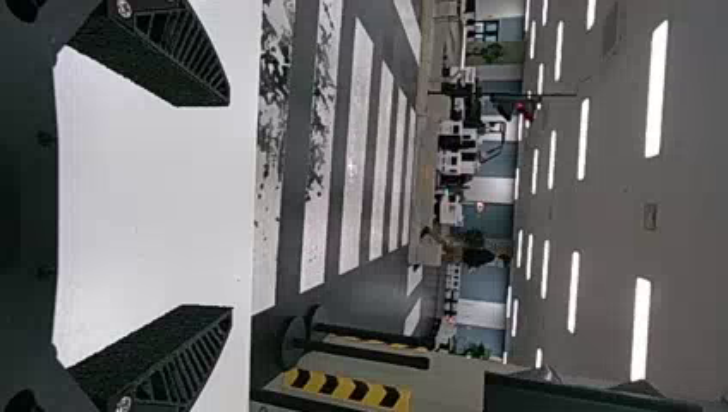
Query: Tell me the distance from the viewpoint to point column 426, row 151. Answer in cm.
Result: 710.8 centimetres
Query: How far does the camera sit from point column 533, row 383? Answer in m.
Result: 1.379 metres
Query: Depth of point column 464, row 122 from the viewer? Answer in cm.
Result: 960.1 centimetres
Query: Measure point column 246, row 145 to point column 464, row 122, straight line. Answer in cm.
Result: 962.3 centimetres
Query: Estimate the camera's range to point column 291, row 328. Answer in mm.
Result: 2315 millimetres
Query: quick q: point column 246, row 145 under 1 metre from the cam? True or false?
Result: true
